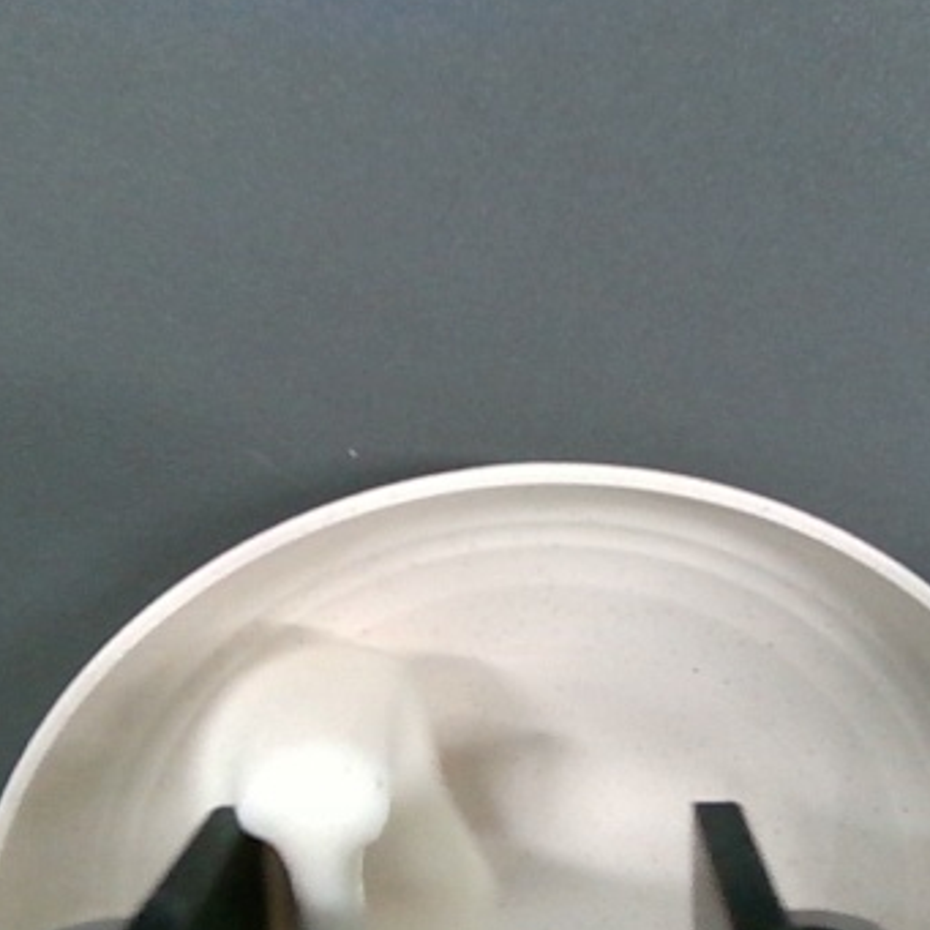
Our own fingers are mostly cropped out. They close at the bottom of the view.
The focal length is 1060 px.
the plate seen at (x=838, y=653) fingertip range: 0.07 metres
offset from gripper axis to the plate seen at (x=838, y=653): right: 0.06 metres / up: 0.03 metres
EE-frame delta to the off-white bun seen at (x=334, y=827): left: 0.02 metres / up: 0.02 metres / back: 0.02 metres
